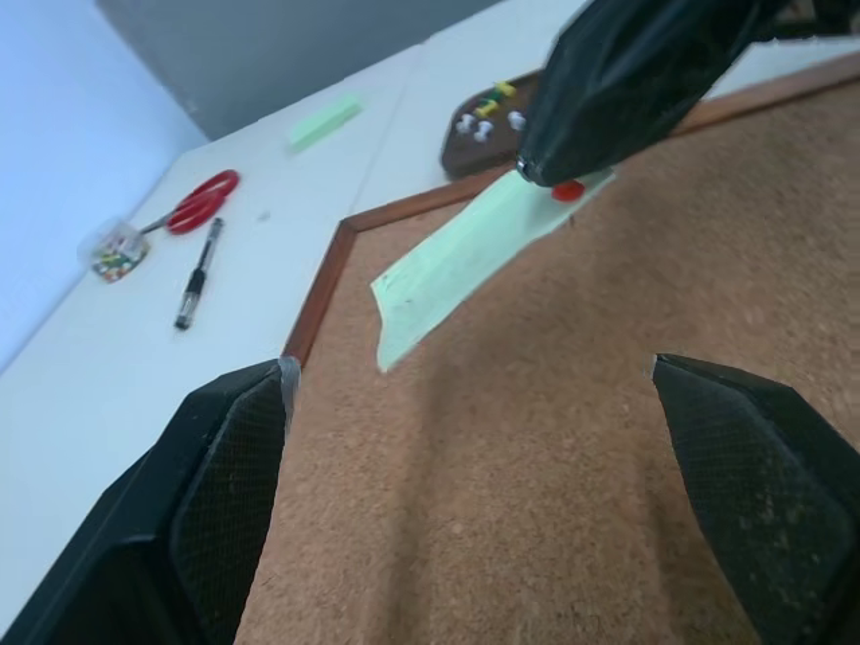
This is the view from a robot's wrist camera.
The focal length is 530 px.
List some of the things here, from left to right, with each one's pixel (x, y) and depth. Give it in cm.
- clear plastic container: [116, 247], 54.1 cm
- black pen: [191, 297], 39.7 cm
- red scissors: [203, 202], 55.0 cm
- green sticky note pad: [312, 129], 52.5 cm
- green sticky note pad: [423, 286], 15.8 cm
- brown wooden tray: [461, 156], 32.5 cm
- cork board: [516, 479], 16.6 cm
- white push pin: [516, 120], 31.3 cm

